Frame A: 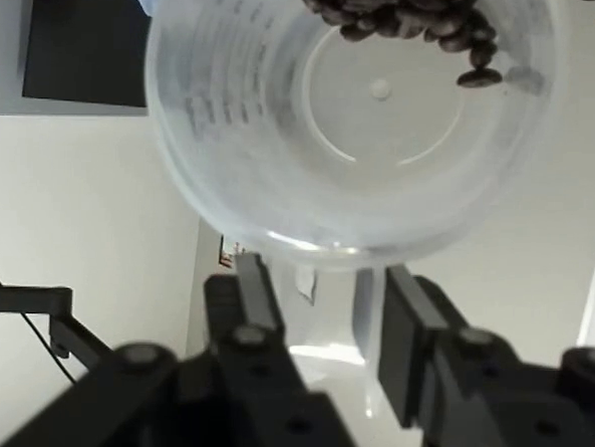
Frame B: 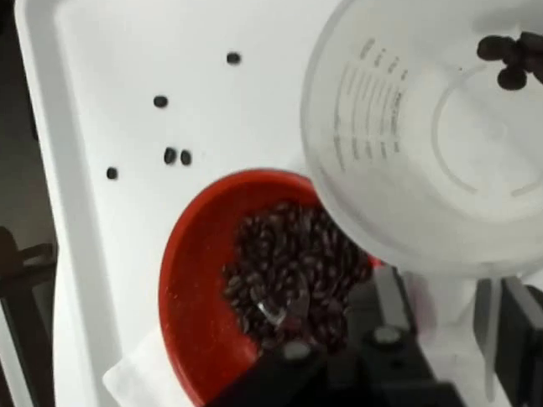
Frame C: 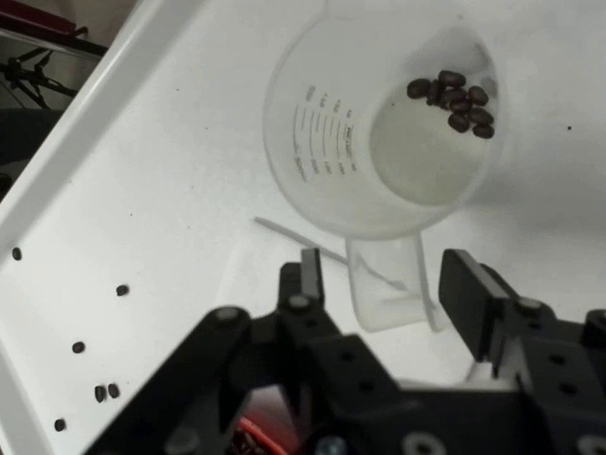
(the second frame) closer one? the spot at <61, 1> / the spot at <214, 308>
the spot at <214, 308>

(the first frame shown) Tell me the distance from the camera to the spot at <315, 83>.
about 192 millimetres

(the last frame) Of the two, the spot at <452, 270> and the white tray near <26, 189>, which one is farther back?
the white tray near <26, 189>

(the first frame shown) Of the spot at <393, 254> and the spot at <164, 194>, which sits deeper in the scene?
the spot at <164, 194>

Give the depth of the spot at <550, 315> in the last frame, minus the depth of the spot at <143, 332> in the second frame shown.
-377 millimetres

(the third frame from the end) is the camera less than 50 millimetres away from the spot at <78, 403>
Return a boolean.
false

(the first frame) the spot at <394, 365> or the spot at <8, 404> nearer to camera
the spot at <394, 365>

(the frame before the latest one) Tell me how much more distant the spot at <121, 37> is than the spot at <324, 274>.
about 128 millimetres

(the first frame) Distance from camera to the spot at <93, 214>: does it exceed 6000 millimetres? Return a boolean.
false

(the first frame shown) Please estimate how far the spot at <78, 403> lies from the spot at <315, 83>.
about 113 millimetres

